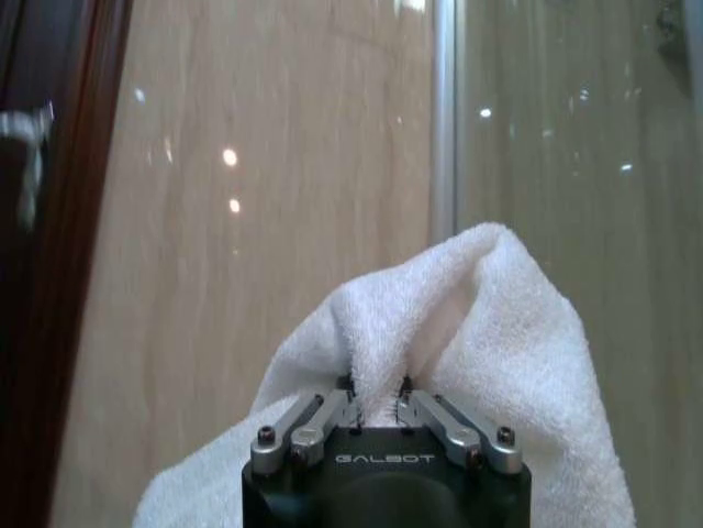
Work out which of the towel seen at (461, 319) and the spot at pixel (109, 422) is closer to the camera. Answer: The towel seen at (461, 319).
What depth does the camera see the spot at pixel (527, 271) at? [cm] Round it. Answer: 20 centimeters.
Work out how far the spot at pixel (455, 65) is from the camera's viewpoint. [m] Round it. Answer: 0.66 meters.
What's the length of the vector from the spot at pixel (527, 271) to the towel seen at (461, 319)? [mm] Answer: 41 millimeters.
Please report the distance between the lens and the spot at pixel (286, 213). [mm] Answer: 560 millimeters.
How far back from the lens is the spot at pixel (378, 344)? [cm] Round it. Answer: 18 centimeters.
